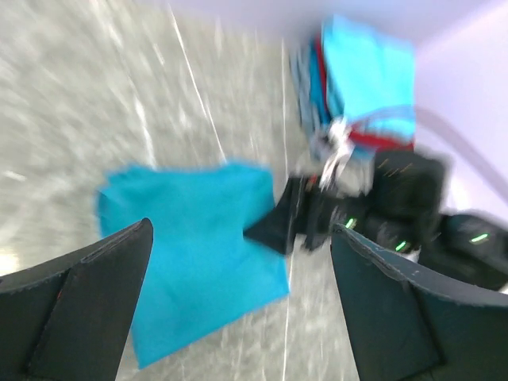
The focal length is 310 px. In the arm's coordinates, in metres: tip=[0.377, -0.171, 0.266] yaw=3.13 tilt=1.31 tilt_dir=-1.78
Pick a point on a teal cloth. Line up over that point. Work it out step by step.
Teal cloth: pixel (209, 277)
Spot straight below the gripper: (112, 273)
Gap right in the image ≈ 0.111 m
Gap up in the image ≈ 0.001 m
Image right, in the arm's axes = (cos(yaw), sin(yaw)) = (cos(3.13), sin(3.13)) = (-1.000, 0.012)
Image up, in the arm's axes = (-sin(yaw), cos(yaw)) = (-0.012, -1.000)
Move = gap right × image right + gap up × image up = 0.111 × (-1.000, 0.012) + 0.001 × (-0.012, -1.000) = (-0.111, 0.000) m
Goal = tip + move = (0.377, -0.171) + (-0.111, 0.000) = (0.266, -0.171) m
Distance to move = √((-0.111)² + 0.000²) = 0.111 m
Lined up already (within 0.02 m)? 0.111 ≥ 0.02, so no
